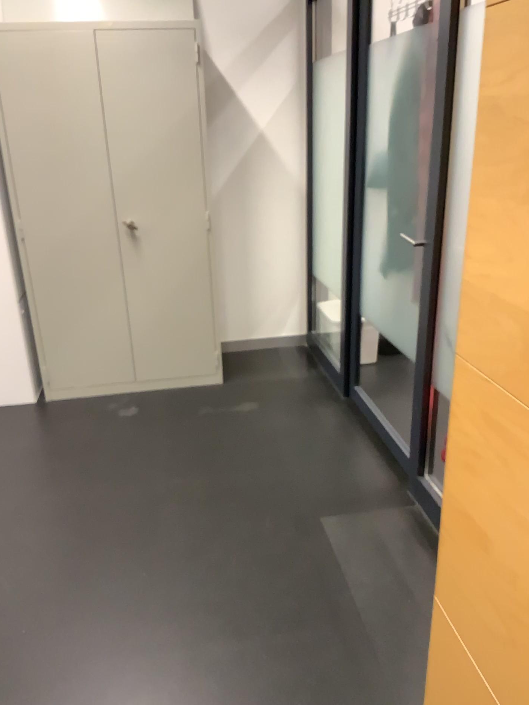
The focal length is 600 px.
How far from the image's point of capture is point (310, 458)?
108 inches

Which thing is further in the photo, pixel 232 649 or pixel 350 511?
pixel 350 511

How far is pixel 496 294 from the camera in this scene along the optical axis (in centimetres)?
83

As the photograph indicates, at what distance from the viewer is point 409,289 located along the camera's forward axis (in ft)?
7.98

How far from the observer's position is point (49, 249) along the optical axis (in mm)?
3132

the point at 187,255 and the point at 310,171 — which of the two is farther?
the point at 310,171

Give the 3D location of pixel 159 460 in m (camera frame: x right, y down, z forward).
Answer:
(-0.48, 0.49, 2.74)

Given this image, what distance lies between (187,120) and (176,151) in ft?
0.53

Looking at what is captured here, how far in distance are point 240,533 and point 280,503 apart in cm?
24

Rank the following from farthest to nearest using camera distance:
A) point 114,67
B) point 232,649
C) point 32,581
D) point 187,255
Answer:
point 187,255 → point 114,67 → point 32,581 → point 232,649

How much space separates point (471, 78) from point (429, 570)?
157 cm

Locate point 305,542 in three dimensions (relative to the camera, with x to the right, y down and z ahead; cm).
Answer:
(15, 69, 219)

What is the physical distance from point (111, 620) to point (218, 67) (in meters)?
2.93

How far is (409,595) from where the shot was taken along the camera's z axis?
1943 mm

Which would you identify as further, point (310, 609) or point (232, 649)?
point (310, 609)

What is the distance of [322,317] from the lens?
401 centimetres

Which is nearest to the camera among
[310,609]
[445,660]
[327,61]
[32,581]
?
[445,660]

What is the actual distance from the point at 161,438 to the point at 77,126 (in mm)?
1577

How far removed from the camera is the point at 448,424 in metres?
1.02

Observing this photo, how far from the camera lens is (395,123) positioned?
2412 millimetres

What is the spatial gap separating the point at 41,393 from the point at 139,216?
1.14 meters

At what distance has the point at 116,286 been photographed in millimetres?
3259

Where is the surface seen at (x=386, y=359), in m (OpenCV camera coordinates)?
(0.75, 0.04, 3.68)
